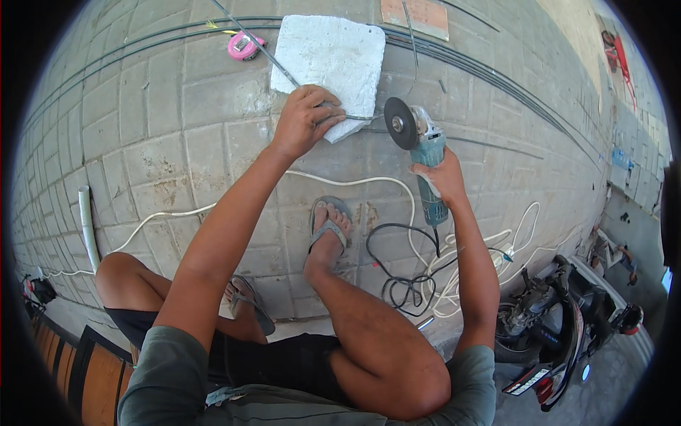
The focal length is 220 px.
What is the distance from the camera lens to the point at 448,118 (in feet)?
1.676

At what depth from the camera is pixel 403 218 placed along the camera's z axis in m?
0.602

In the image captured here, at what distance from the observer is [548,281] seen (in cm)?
110.0

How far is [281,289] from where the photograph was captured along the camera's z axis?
0.624 m

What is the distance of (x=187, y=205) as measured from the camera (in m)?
0.439

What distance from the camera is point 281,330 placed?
0.701m

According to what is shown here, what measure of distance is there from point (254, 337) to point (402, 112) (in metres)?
0.625

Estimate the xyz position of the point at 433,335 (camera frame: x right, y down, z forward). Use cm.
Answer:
(51.5, 70.5, 108.3)

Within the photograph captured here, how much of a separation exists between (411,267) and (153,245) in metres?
0.848

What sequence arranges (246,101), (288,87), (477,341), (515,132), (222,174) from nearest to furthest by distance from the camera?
(477,341)
(288,87)
(246,101)
(222,174)
(515,132)

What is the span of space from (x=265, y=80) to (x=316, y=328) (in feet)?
2.680

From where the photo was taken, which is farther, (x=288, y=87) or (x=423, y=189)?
(x=423, y=189)

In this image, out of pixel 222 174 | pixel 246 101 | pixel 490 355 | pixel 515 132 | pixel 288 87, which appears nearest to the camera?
pixel 490 355

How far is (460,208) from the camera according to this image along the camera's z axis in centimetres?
35.4

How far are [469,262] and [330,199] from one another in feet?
1.105

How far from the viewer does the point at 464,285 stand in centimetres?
35.4

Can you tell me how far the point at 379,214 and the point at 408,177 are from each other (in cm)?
12.4

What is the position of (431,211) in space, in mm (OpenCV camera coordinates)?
(177, -11, 429)

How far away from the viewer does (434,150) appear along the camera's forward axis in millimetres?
356

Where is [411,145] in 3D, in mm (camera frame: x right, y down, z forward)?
(113, -121, 350)

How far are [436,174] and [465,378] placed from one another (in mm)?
334

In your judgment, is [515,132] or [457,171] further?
[515,132]

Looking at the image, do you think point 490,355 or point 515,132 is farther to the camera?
point 515,132
